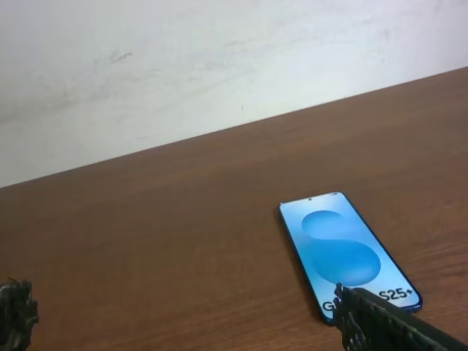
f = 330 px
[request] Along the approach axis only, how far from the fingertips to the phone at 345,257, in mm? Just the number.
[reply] 172
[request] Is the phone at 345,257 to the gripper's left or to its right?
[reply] right
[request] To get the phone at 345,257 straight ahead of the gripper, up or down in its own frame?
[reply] down
